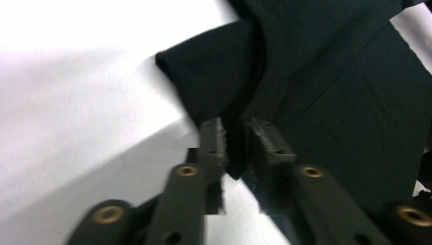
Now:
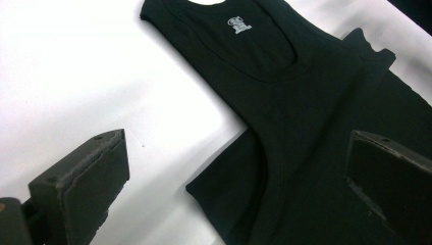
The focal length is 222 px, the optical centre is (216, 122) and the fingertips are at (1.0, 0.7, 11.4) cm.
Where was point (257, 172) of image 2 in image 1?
[251, 65]
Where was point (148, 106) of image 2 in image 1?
out of view
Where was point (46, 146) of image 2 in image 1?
out of view
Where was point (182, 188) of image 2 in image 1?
[151, 61]
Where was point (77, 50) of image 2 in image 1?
out of view
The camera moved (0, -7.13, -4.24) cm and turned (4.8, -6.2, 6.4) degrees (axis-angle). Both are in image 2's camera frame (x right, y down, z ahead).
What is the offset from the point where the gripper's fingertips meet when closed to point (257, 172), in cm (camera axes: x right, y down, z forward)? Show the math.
Same point in image 1: (251, 65)
Lens distortion: small
Without the rotation = (251, 65) rotated by (-4.8, 6.2, -6.4) degrees = (270, 79)
Disparity in y = 79 - 172 = -93 px
Pixels from centre = 79 - 122 = -43 px
Depth = (focal length * move down - pixels from centre * move ahead) / disparity = (222 * (-7.13) - (-43) * (-4.24)) / (-93) = (-1582.86 - 182.32) / (-93) = -1765.18 / (-93) = 19.0 cm
Right of the camera = (x - centre x) * depth / focal length = (257 - 216) * 19.0 / 222 = 3.5 cm
Down from the camera = (y - centre y) * depth / focal length = (172 - 122) * 19.0 / 222 = 4.3 cm
Offset = (right, down, depth) - fingertips = (3.5, 4.3, 19.0) - (1.0, 0.7, 11.4) = (2.5, 3.6, 7.6) cm
Is that point where the fingertips would close? no
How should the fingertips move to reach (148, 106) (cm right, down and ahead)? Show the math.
Same point in image 1: out of view, so can't triangulate
Depth ~ 18.9 cm
Right of the camera = (x - centre x) * depth / focal length = (148 - 216) * 18.9 / 222 = -5.8 cm
Down from the camera = (y - centre y) * depth / focal length = (106 - 122) * 18.9 / 222 = -1.4 cm
Offset = (right, down, depth) - fingertips = (-5.8, -1.4, 18.9) - (1.0, 0.7, 11.4) = (-6.8, -2.1, 7.5) cm
Is that point where the fingertips would close? no
